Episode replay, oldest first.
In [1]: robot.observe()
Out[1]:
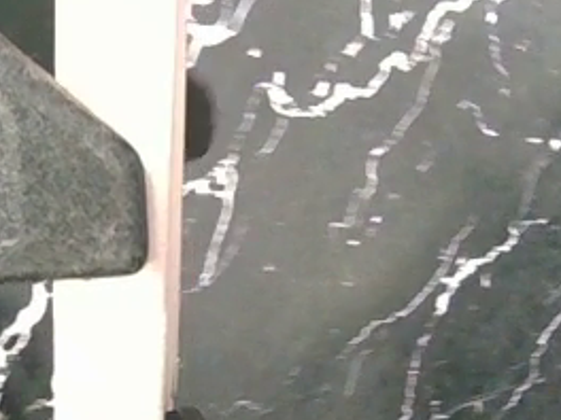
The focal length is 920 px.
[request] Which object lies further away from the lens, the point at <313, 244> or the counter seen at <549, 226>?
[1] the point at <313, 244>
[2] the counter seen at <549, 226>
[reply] 1
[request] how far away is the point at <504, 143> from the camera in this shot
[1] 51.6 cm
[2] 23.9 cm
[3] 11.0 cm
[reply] 2
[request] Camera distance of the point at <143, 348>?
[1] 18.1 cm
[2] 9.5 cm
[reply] 2
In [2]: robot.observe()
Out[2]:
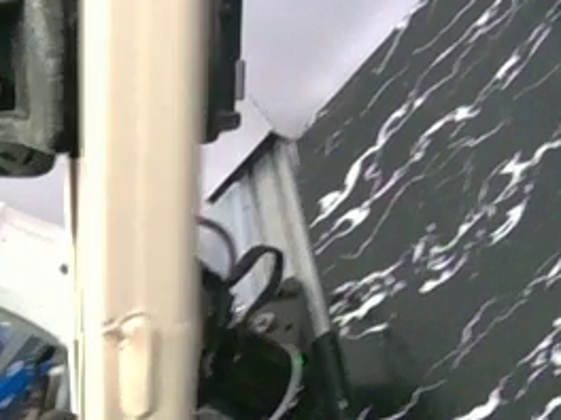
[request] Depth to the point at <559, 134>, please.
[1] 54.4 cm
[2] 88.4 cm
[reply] 1
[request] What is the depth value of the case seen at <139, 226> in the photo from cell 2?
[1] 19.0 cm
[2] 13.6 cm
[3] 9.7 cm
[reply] 3
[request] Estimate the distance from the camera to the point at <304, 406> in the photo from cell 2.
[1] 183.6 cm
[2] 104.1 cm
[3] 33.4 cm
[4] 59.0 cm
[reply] 4
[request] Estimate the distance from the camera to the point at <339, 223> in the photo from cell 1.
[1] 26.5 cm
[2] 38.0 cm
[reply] 1
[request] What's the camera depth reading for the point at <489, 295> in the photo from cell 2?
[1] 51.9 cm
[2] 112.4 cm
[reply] 1
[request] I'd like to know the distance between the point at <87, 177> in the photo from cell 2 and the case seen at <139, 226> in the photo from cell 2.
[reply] 0.8 cm
